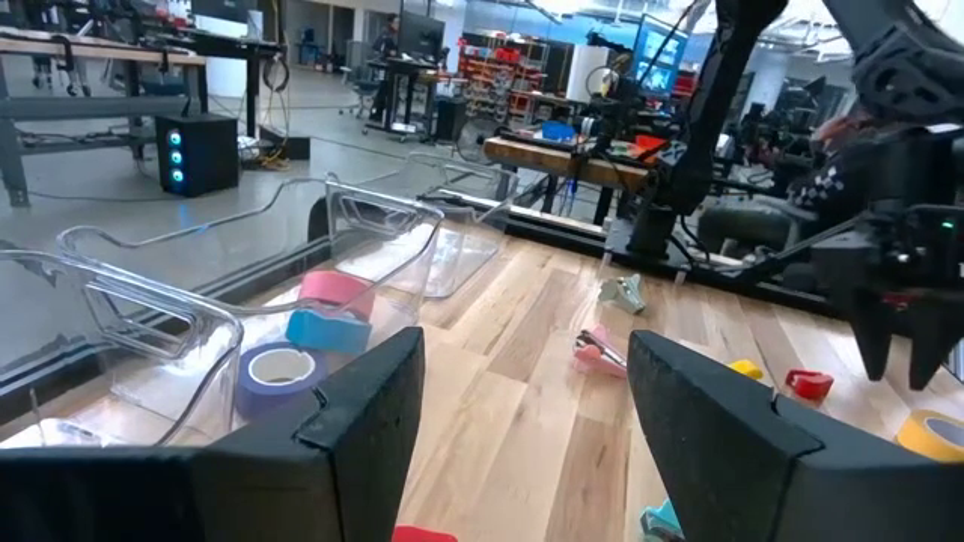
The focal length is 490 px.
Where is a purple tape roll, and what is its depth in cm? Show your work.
Position in the image: (282, 369)
Edge pixels: (235, 392), (316, 351)
Size in the image = √((316 - 235)² + (392 - 351)²) = 91 px
Real size ≈ 5.9 cm
Distance = focal length × real size / size in the image = 490 × 5.9 / 91 = 31.8 cm
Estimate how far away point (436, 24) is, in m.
4.507
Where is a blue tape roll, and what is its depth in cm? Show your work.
Position in the image: (320, 331)
Edge pixels: (288, 326), (367, 337)
Size in the image = √((367 - 288)² + (337 - 326)²) = 80 px
Real size ≈ 6.0 cm
Distance = focal length × real size / size in the image = 490 × 6.0 / 80 = 36.8 cm
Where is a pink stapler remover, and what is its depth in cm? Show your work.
Position in the image: (597, 356)
Edge pixels: (574, 351), (616, 351)
Size in the image = 616 - 574 = 42 px
Real size ≈ 4.2 cm
Distance = focal length × real size / size in the image = 490 × 4.2 / 42 = 49.0 cm
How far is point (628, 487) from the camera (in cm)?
32.4
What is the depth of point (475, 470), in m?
0.317
